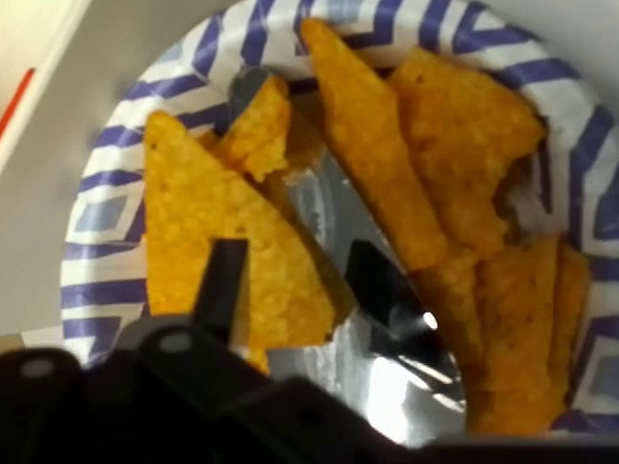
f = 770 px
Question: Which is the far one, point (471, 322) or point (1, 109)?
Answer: point (1, 109)

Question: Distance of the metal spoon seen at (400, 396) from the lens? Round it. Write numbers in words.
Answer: eighteen centimetres

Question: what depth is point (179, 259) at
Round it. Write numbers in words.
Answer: nineteen centimetres

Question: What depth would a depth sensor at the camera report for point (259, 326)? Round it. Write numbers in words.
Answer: eighteen centimetres

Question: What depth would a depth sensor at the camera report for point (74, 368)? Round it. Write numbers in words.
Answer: eleven centimetres

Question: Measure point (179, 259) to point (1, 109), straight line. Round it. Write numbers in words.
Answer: twelve centimetres

